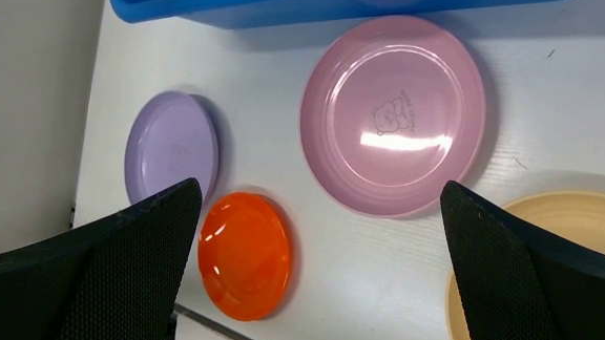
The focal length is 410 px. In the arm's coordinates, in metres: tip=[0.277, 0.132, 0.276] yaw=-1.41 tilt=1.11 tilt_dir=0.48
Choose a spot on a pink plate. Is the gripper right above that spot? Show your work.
Pink plate: pixel (395, 110)
Where the gripper would land: (492, 192)
Error right in the picture ≈ -0.090 m
Error up in the picture ≈ 0.082 m
Picture right, in the arm's axes = (cos(yaw), sin(yaw)) = (cos(-1.41), sin(-1.41)) = (0.160, -0.987)
Picture up, in the arm's axes = (-sin(yaw), cos(yaw)) = (0.987, 0.160)
Move = error right × picture right + error up × picture up = -0.090 × (0.160, -0.987) + 0.082 × (0.987, 0.160) = (0.067, 0.102) m
Goal = tip + move = (0.277, 0.132) + (0.067, 0.102) = (0.344, 0.234) m
Distance to move = √(0.067² + 0.102²) = 0.122 m
Lined up (within 0.02 m)? 0.122 ≥ 0.02, so no
